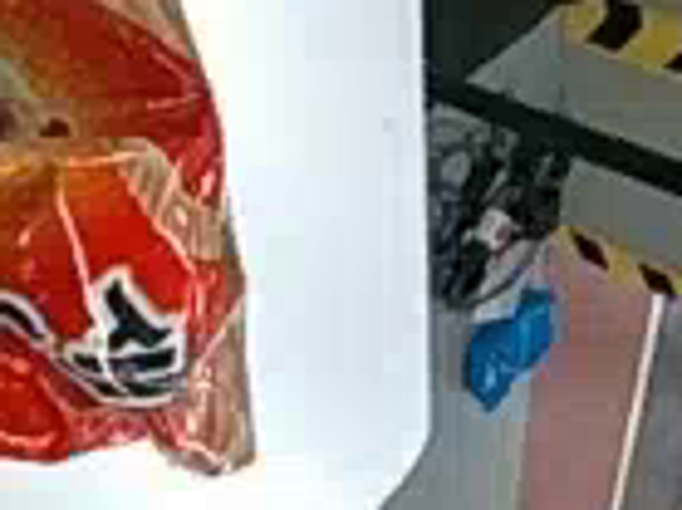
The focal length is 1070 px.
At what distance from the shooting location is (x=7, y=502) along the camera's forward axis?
452 millimetres

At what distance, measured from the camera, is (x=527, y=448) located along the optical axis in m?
3.648

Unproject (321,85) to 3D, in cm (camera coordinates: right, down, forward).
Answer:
(-1.1, -8.1, 50.5)

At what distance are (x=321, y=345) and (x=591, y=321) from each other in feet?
10.114

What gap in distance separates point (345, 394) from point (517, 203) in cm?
198.4

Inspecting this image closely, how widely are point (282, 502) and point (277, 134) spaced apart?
26.0 centimetres

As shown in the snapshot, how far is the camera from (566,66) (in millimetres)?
2585

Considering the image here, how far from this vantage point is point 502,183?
8.257 feet

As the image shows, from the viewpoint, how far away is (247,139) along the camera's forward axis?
47.7 centimetres

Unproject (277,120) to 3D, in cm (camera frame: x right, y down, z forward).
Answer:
(-3.1, -6.2, 48.9)

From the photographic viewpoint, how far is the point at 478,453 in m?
3.286

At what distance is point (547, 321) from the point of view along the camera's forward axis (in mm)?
2981

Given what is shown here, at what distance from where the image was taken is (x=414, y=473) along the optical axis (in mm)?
2949

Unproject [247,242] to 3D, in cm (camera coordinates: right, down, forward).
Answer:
(-4.6, -0.6, 51.2)

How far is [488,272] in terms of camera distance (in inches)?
102.52
